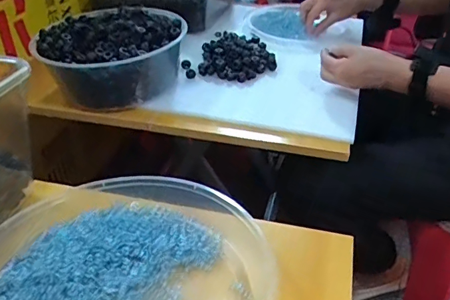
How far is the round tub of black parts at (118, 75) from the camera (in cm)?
72.9
